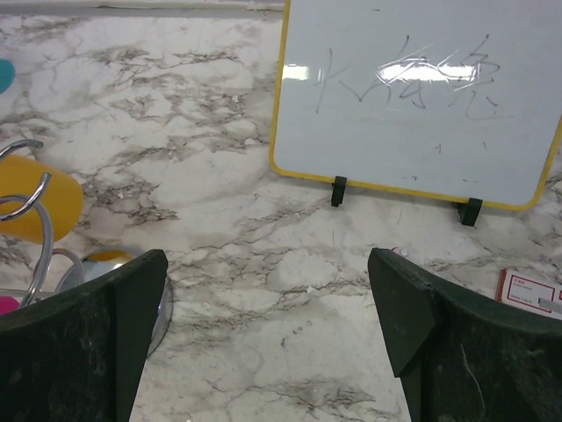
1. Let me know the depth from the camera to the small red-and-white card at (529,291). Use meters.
About 0.358 meters.
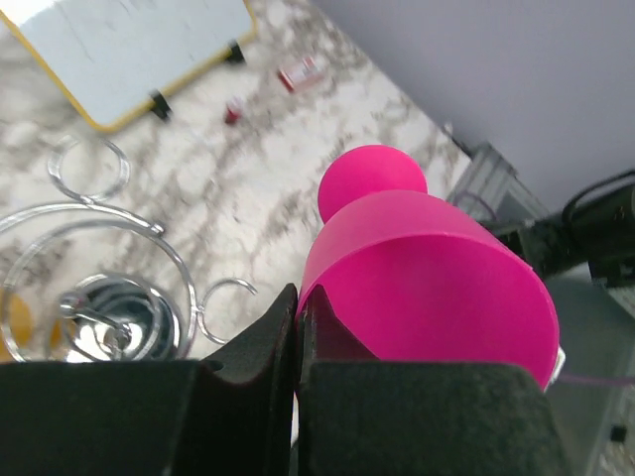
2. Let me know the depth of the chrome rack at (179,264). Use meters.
About 0.506 meters.
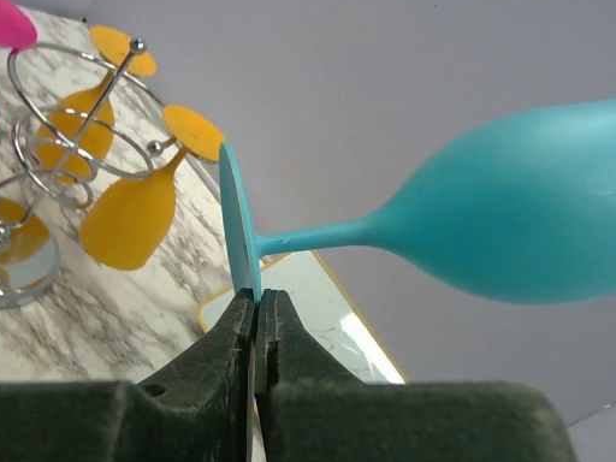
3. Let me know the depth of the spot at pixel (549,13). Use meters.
About 0.670 meters.
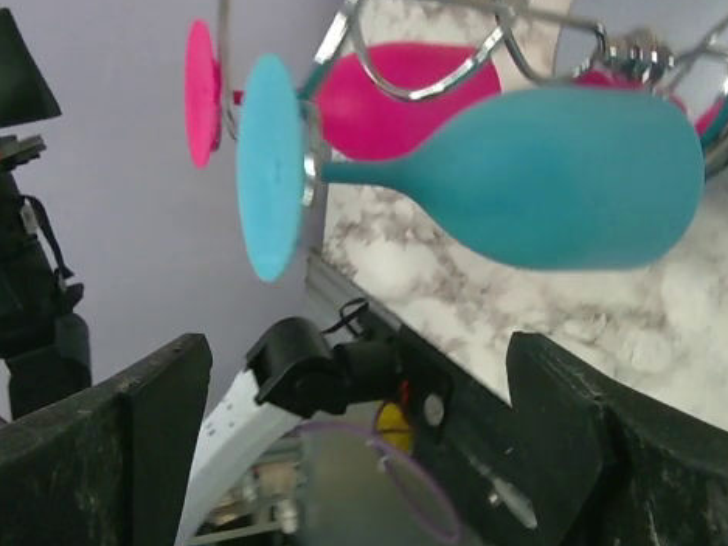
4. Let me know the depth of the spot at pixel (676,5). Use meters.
About 0.308 meters.
